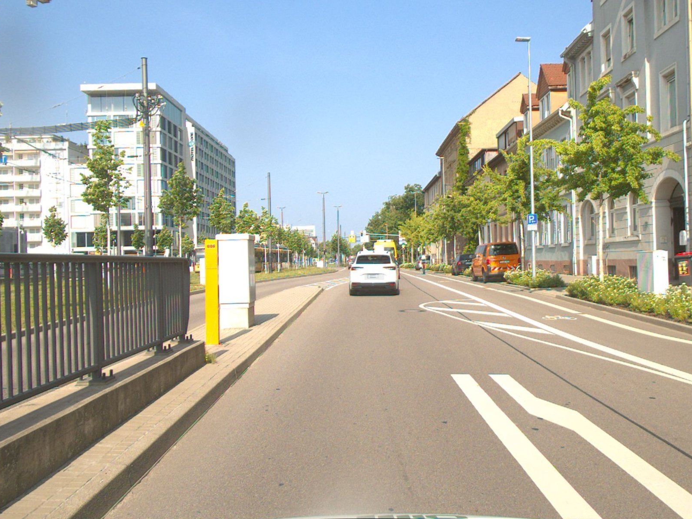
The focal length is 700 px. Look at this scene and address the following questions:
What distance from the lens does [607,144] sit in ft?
66.6

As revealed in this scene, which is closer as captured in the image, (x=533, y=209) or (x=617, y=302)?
(x=617, y=302)

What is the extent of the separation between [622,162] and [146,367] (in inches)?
688

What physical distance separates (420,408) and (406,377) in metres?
1.86

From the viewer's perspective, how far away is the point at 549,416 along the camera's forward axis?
22.7 ft

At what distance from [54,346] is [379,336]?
896 centimetres

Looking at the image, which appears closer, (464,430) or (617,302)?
(464,430)

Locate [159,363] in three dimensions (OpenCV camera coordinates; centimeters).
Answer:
(-190, 101, 724)

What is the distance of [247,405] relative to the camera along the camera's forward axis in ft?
24.3

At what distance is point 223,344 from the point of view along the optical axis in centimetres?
1145

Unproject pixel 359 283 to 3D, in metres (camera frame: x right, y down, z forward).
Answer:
(0.48, 0.81, 24.64)

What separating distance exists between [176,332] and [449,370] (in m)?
3.72

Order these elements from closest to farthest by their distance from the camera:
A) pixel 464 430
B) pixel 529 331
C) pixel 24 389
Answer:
pixel 24 389 → pixel 464 430 → pixel 529 331

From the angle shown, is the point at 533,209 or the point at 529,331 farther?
the point at 533,209

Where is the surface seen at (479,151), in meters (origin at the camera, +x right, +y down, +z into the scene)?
(14.22, -10.97, 73.92)

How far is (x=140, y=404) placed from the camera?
6180 millimetres

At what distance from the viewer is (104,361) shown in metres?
5.83

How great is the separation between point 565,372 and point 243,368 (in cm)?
437

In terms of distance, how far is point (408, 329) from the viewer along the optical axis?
14.6 metres

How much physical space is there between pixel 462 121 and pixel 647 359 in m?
65.9

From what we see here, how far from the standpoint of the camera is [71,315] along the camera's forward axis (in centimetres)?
527

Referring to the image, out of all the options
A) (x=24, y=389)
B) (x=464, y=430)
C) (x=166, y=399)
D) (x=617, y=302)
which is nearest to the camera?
(x=24, y=389)

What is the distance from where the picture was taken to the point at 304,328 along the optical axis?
49.1 ft
